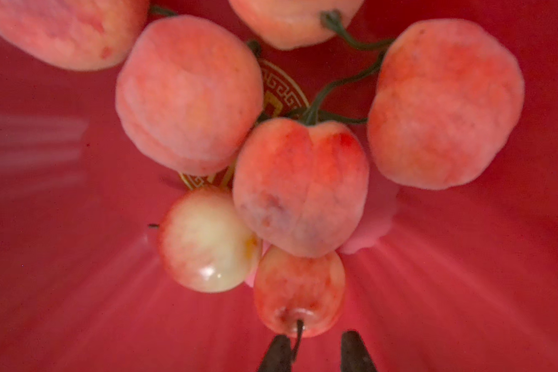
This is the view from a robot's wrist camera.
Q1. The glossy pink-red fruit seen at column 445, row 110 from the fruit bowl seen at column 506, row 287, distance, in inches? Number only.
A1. 2.4

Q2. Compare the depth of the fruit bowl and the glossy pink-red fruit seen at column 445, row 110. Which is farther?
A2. fruit bowl

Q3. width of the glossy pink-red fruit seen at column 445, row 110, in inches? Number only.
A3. 1.4

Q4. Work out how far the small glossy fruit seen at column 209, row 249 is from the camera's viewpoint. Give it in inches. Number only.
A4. 3.5

